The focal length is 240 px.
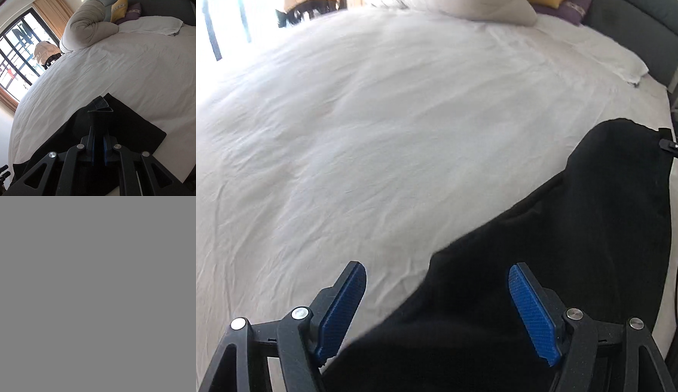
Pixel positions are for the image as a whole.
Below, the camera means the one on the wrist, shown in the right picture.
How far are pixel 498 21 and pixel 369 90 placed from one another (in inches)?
30.90

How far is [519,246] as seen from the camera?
203 millimetres

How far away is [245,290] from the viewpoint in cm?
16.8

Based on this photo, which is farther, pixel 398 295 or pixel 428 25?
pixel 428 25

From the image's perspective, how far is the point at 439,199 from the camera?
25.0cm

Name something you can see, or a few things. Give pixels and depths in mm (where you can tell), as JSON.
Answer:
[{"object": "dark headboard", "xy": [646, 7]}, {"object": "white bed", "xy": [367, 141], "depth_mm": 297}]

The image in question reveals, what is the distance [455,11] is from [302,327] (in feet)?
3.579

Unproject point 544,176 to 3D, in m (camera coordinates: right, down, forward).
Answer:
(0.138, -0.026, 0.284)

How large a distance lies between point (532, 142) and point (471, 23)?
755 millimetres

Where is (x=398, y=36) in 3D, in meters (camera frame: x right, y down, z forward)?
(-0.118, -0.482, 0.596)

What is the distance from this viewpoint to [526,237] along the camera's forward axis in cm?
20.8

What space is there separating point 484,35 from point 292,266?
82.6 centimetres

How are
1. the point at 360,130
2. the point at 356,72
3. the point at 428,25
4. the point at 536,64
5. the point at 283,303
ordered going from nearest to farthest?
1. the point at 283,303
2. the point at 360,130
3. the point at 356,72
4. the point at 536,64
5. the point at 428,25

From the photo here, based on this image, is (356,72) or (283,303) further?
(356,72)

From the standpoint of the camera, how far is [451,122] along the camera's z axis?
333mm

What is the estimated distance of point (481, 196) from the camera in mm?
258

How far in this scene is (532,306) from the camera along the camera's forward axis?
8.2 cm

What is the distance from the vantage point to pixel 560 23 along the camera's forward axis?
863 millimetres
